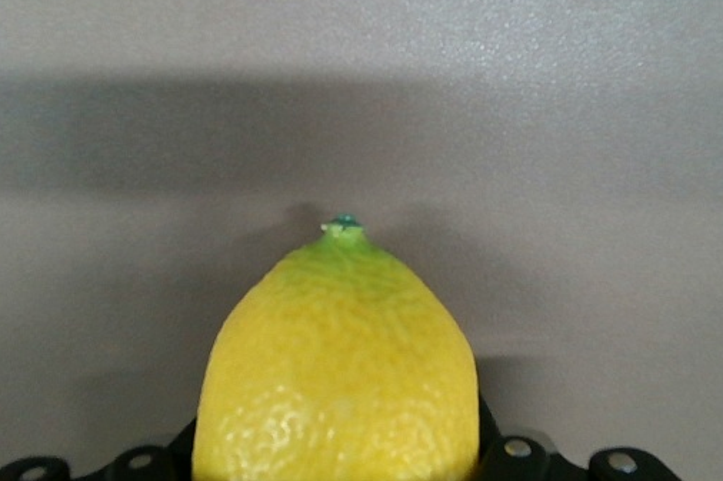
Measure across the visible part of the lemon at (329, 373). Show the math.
True size ≈ 5.4 cm
Edge pixels: (206, 373), (475, 373)
Size in the image = 475 - 206 = 269 px
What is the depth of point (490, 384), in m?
0.157
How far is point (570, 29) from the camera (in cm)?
13.7
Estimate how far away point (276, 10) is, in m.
0.134
